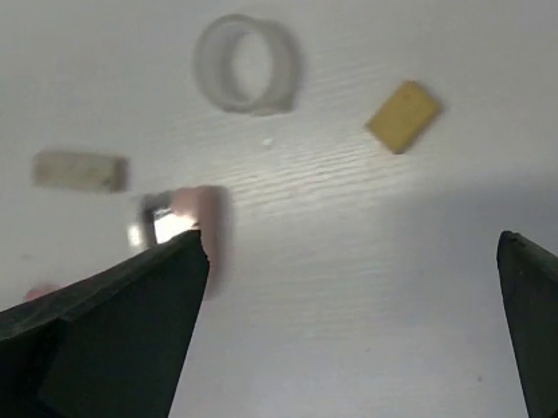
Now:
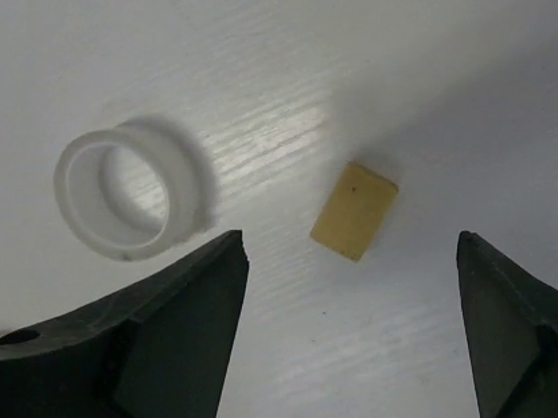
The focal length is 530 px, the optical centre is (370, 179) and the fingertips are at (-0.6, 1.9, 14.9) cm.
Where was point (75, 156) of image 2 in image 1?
[220, 27]
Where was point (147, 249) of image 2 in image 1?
[246, 105]
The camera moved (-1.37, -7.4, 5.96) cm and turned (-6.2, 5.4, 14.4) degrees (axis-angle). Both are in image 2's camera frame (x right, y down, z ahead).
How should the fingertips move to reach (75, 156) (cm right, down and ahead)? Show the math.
Same point in image 1: (220, 27)
Lens distortion: small
Corrected for the turn = (220, 27) rotated by (6.2, -5.4, -14.4) degrees = (115, 9)
Disparity in y = 9 - 156 = -147 px
Pixels from centre = 9 - 179 = -170 px
Depth = (focal length * move down - pixels from centre * move ahead) / disparity = (530 * (-7.4) - (-170) * 5.96) / (-147) = (-3922 - (-1013.2)) / (-147) = -2908.8 / (-147) = 19.8 cm
Right of the camera = (x - centre x) * depth / focal length = (75 - 370) * 19.8 / 530 = -11.0 cm
Down from the camera = (y - centre y) * depth / focal length = (156 - 179) * 19.8 / 530 = -0.9 cm
Offset = (right, down, depth) - fingertips = (-11.0, -0.9, 19.8) - (-0.6, 1.9, 14.9) = (-10.4, -2.8, 4.9) cm
Would the fingertips close on that exact spot? no
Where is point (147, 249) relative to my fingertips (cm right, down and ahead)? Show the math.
Same point in image 1: (246, 105)
Lens distortion: small
Corrected for the turn = (246, 105) rotated by (6.2, -5.4, -14.4) degrees = (167, 85)
Disparity in y = 85 - 249 = -164 px
Pixels from centre = 85 - 179 = -94 px
Depth = (focal length * move down - pixels from centre * move ahead) / disparity = (530 * (-7.4) - (-94) * 5.96) / (-164) = (-3922 - (-560.24)) / (-164) = -3361.76 / (-164) = 20.5 cm
Right of the camera = (x - centre x) * depth / focal length = (147 - 370) * 20.5 / 530 = -8.6 cm
Down from the camera = (y - centre y) * depth / focal length = (249 - 179) * 20.5 / 530 = 2.7 cm
Offset = (right, down, depth) - fingertips = (-8.6, 2.7, 20.5) - (-0.6, 1.9, 14.9) = (-8.0, 0.8, 5.6) cm
Would the fingertips close on that exact spot? no
